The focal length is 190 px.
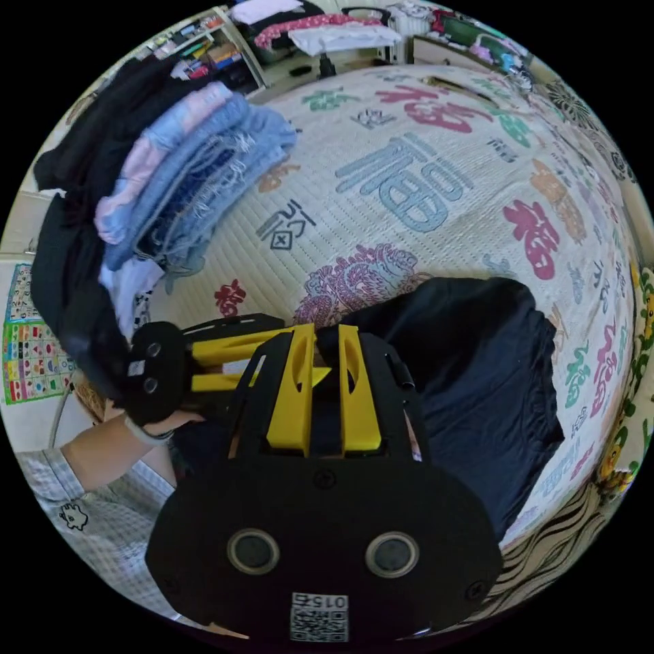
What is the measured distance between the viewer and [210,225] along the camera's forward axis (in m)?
0.204

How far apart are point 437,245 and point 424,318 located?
7.7cm

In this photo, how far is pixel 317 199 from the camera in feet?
0.588

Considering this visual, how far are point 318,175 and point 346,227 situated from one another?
8.2 centimetres

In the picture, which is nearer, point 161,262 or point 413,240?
point 413,240

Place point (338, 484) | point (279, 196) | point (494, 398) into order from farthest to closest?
point (279, 196), point (494, 398), point (338, 484)

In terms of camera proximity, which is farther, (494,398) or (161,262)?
(161,262)

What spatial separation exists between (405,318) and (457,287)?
0.060m

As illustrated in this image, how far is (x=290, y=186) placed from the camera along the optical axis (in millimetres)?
184

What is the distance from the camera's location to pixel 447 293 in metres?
0.150

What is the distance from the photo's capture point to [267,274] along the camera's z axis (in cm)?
19.0

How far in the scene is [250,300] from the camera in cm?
19.4

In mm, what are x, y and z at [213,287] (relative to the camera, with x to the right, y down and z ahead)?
(-138, -53, 204)

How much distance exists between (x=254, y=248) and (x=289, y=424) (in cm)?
19.2

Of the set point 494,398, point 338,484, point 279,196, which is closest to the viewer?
point 338,484

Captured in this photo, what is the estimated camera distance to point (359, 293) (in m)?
0.175

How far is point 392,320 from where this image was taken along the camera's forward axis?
15.6 centimetres

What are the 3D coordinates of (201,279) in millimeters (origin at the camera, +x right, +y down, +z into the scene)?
(-161, -67, 208)

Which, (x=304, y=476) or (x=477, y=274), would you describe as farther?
(x=477, y=274)

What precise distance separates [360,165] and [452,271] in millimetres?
157

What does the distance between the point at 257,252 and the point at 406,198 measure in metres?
0.171

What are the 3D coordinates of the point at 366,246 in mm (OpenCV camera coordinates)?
(37, -82, 172)

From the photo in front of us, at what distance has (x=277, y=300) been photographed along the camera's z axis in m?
0.188
